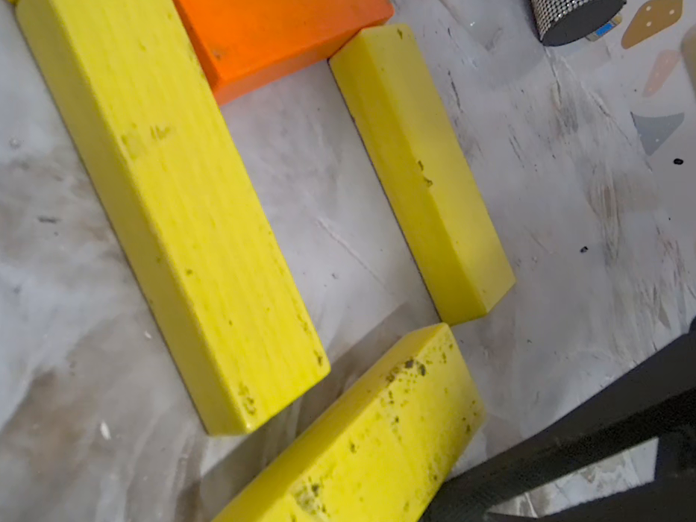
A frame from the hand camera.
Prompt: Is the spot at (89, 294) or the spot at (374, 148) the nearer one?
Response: spot at (89, 294)

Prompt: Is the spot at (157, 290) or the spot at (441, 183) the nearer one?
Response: spot at (157, 290)

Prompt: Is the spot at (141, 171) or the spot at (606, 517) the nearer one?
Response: spot at (141, 171)

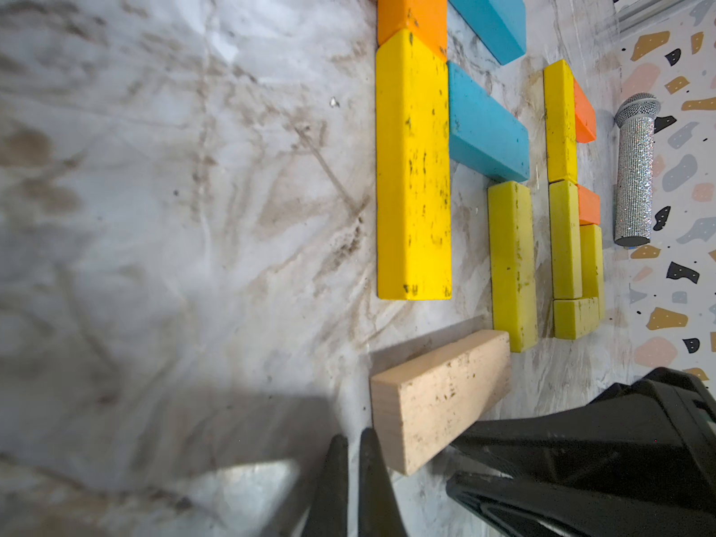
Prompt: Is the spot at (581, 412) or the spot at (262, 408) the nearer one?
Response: spot at (262, 408)

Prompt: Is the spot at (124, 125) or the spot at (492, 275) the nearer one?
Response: spot at (124, 125)

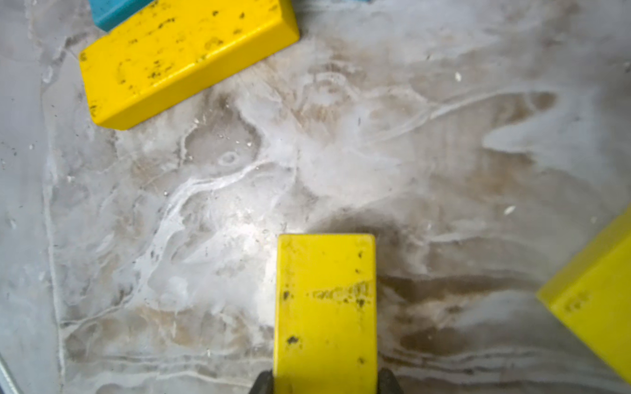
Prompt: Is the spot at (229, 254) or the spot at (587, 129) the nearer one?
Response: spot at (587, 129)

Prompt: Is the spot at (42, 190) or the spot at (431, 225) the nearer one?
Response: spot at (431, 225)

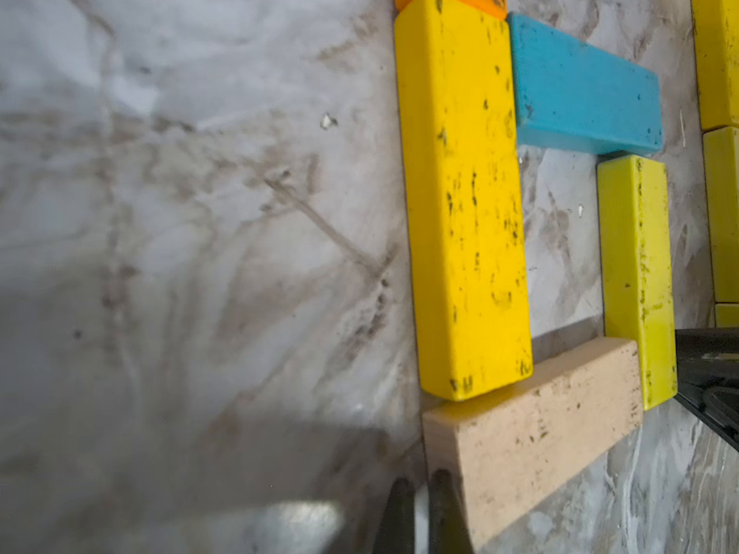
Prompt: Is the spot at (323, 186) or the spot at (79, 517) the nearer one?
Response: spot at (79, 517)

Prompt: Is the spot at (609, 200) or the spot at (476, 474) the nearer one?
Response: spot at (476, 474)

